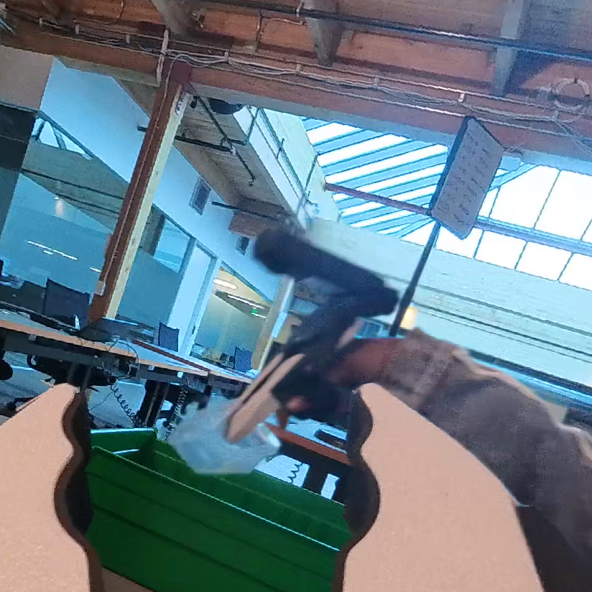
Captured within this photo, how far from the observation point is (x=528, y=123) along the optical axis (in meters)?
4.503

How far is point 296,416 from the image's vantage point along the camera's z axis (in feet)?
1.532

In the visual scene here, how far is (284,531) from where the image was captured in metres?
0.427

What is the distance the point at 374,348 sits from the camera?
0.490m

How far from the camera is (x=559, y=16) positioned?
13.498 feet

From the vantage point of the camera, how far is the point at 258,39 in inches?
198.56
